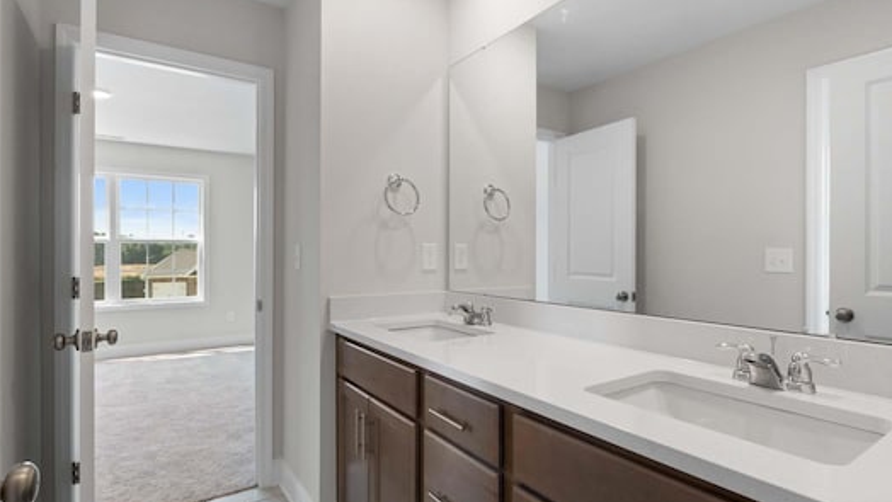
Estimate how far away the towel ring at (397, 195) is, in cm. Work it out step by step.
Edge pixels: (400, 174), (400, 216)
True size ~ 19.1 cm
Size in pixels = 216 - 174 = 42 px
Focal length ~ 490 px
Depth = focal length * true size / size in pixels = 490 * 19.1 / 42 = 222.8 cm
